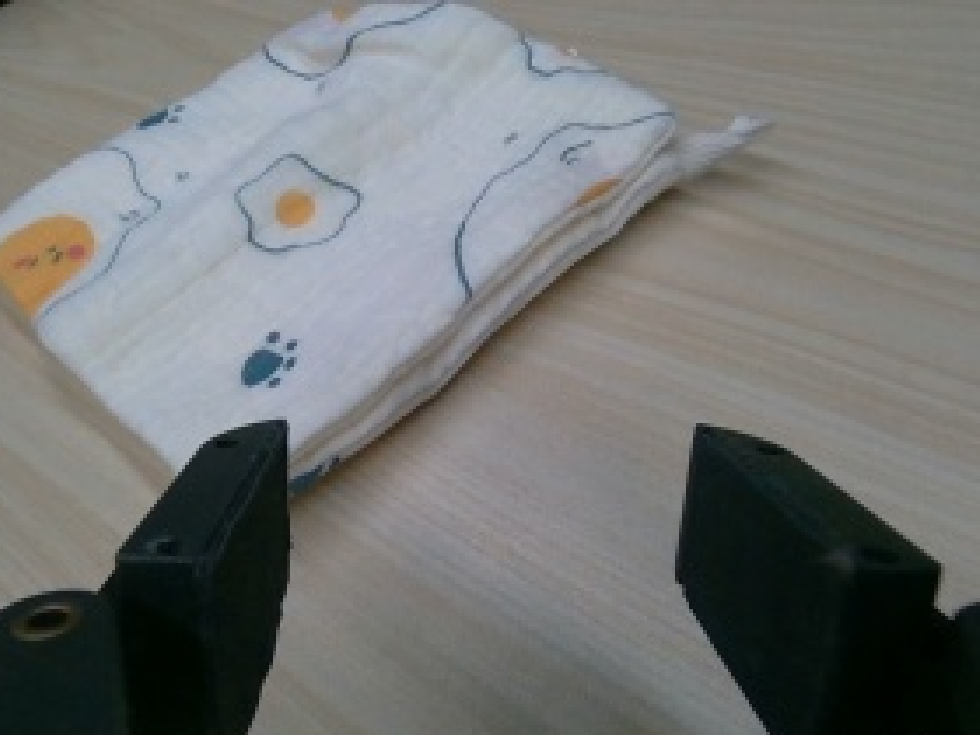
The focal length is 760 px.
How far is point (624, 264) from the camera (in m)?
0.186
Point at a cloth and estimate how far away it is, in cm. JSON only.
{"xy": [271, 260], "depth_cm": 19.0}
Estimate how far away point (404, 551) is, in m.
0.150
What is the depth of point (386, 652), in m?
0.139
